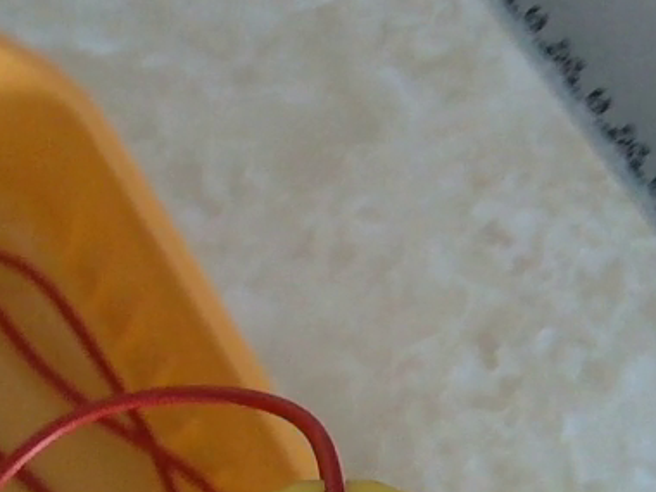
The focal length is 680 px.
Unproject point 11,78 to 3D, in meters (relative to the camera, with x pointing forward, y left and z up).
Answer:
(0.157, 0.073, 0.039)

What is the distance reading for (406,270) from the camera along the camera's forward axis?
0.816ft

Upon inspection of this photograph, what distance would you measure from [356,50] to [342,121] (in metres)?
0.037

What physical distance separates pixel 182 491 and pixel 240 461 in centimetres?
3.7

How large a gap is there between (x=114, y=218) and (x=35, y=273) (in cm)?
5.0

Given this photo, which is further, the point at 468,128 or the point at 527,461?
the point at 468,128

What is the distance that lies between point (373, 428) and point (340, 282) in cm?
5.1

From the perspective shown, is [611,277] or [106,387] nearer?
[106,387]

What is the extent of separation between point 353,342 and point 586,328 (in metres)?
0.101

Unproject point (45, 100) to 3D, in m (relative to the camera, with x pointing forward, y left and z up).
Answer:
(0.157, 0.065, 0.034)

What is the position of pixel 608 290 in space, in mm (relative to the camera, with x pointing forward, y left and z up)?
(280, -116, -19)

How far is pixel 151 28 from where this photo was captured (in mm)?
250

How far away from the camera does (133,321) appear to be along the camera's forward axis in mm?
172

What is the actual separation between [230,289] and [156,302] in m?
0.063

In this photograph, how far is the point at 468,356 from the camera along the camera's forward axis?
0.244 meters

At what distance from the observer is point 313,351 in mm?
223

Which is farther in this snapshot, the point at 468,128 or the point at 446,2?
the point at 446,2

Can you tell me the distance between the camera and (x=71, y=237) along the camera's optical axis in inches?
7.14

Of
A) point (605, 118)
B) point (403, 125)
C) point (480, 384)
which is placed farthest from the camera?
point (605, 118)

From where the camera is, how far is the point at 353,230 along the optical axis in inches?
9.74

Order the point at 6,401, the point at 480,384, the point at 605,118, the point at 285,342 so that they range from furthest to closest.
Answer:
the point at 605,118, the point at 480,384, the point at 285,342, the point at 6,401

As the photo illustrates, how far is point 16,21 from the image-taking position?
23.2 cm

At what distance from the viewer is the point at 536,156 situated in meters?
0.295
